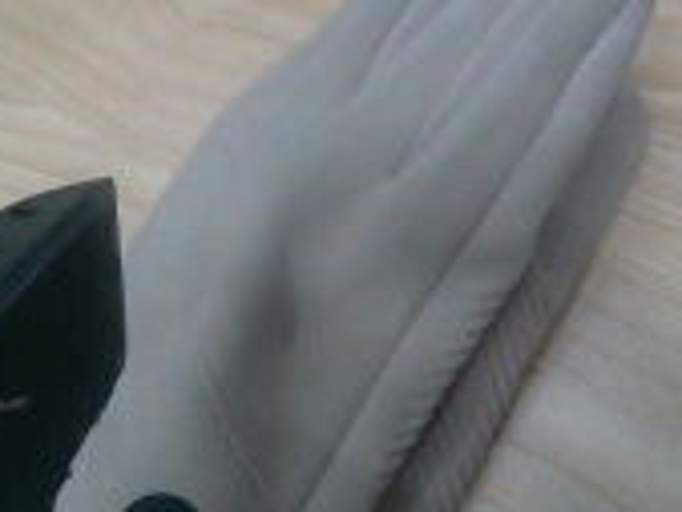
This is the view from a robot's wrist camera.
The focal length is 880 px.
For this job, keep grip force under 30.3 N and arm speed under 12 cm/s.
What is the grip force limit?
The grip force must stay under 30.3 N.
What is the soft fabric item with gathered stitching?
It is a greyish-beige glove.
Between the surface at <203, 348> and the surface at <575, 260>, which is further from where the shot was taken?
the surface at <575, 260>
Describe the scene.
Soft greyish-beige handwear, seemingly a stacked pair of gloves, lies on a pale wood-grain surface. A dark angular part, likely the gripper, enters from the left, and a dark rounded shape shows at the bottom edge. The image is slightly blurry.
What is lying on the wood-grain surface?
Greyish-beige gloves
Camera-to-glove located at <389, 256> range? I need it in inches.
6.9 inches
Does the surface at <139, 469> sit beyond the 10 inches mark from the camera?
no
Work out whether the surface at <502, 393> or the surface at <199, 98> is the more distant one.
the surface at <199, 98>
